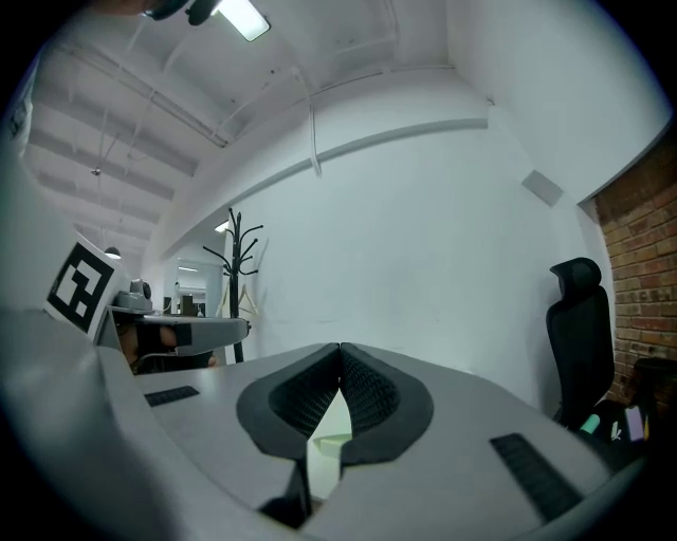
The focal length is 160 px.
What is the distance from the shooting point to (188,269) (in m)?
2.568

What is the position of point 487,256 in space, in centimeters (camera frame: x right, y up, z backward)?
(71.2, 4.6, -60.1)

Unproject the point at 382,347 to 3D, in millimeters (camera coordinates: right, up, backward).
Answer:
(217, -399, -719)

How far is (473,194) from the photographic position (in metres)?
0.661

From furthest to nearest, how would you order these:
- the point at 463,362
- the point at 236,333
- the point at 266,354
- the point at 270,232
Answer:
the point at 270,232, the point at 266,354, the point at 463,362, the point at 236,333

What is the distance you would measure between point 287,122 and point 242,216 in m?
1.156

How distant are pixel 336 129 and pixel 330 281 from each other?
3.809 feet

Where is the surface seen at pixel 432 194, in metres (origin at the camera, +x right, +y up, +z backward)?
(0.508, 0.384, -0.751)

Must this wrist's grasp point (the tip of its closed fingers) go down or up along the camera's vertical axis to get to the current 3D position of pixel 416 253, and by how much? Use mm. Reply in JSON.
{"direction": "up", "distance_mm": 116}

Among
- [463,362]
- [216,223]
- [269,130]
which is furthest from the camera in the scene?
[216,223]

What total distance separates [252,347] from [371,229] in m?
1.162

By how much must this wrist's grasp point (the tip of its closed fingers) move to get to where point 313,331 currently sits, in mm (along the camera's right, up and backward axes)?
(-132, -322, -764)

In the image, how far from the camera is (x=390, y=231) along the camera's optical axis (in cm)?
80.7

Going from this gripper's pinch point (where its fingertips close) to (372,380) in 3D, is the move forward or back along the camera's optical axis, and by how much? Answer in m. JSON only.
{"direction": "back", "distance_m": 0.036}

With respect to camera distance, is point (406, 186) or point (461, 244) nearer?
point (461, 244)

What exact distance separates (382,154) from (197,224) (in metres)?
2.367

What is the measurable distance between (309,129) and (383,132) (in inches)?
28.01

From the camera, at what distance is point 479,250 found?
620mm

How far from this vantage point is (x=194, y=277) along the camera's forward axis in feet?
9.027

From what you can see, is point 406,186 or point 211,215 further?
point 211,215

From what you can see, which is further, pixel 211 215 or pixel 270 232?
pixel 211 215

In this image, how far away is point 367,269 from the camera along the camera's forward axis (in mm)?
820

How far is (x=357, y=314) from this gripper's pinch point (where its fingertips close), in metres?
0.727

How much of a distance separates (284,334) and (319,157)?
127.3 centimetres

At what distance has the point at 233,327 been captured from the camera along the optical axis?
5.36 inches

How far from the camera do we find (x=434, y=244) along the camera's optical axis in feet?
2.336

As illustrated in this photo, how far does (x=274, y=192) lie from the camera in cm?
122.6
